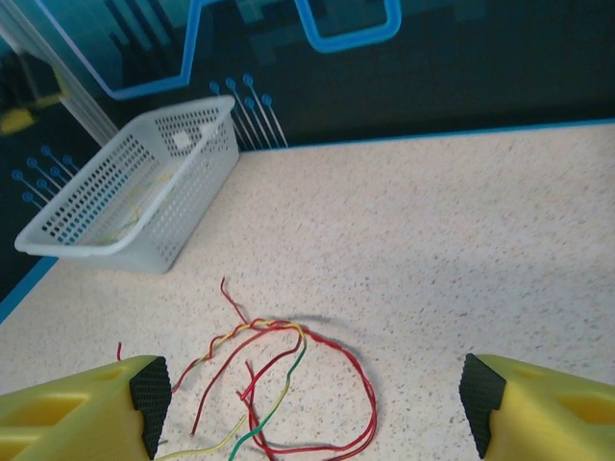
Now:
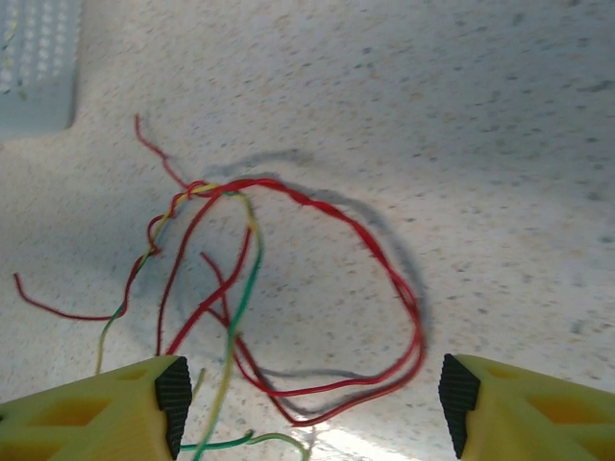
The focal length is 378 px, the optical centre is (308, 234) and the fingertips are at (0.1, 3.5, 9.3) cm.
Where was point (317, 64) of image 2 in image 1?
[341, 278]
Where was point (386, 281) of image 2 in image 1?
[360, 390]
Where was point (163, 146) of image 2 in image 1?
[234, 298]
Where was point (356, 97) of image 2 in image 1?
[358, 297]
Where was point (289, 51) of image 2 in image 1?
[327, 269]
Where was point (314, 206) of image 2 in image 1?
[325, 343]
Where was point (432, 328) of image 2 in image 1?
[381, 417]
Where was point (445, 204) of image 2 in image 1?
[395, 354]
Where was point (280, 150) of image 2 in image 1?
[311, 314]
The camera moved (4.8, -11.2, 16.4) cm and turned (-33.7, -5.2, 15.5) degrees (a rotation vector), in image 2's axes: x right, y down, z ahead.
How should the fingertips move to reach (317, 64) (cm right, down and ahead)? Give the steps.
In image 1: (341, 278)
Lens distortion: small
Without the rotation = (341, 278) rotated by (33.7, 5.2, -15.5) degrees = (361, 25)
Parallax in x = 361 - 317 = 44 px
Pixels from centre = 361 - 308 = 53 px
Depth = (focal length * move right - pixels from centre * move ahead) / parallax = (378 * 4.8 - 53 * 16.4) / 44 = (1814.4 - 869.2) / 44 = 945.2 / 44 = 21.5 cm
Right of the camera = (x - centre x) * depth / focal length = (317 - 308) * 21.5 / 378 = 0.5 cm
Down from the camera = (y - centre y) * depth / focal length = (64 - 234) * 21.5 / 378 = -9.7 cm
Offset = (right, down, depth) - fingertips = (0.5, -9.7, 21.5) - (0.1, 3.5, 9.3) = (0.4, -13.2, 12.2) cm
Between the fingers? no
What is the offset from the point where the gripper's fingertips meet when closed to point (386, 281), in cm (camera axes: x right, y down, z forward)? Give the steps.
In image 1: (360, 390)
Lens distortion: small
Without the rotation = (360, 390) rotated by (33.7, 5.2, -15.5) degrees = (402, 138)
Parallax in y = 138 - 281 = -143 px
Pixels from centre = 138 - 234 = -96 px
Depth = (focal length * move down - pixels from centre * move ahead) / parallax = (378 * (-11.2) - (-96) * 16.4) / (-143) = (-4233.6 - (-1574.4)) / (-143) = -2659.2 / (-143) = 18.6 cm
Right of the camera = (x - centre x) * depth / focal length = (386 - 308) * 18.6 / 378 = 3.8 cm
Down from the camera = (y - centre y) * depth / focal length = (281 - 234) * 18.6 / 378 = 2.3 cm
Offset = (right, down, depth) - fingertips = (3.8, 2.3, 18.6) - (0.1, 3.5, 9.3) = (3.7, -1.2, 9.3) cm
Between the fingers? no
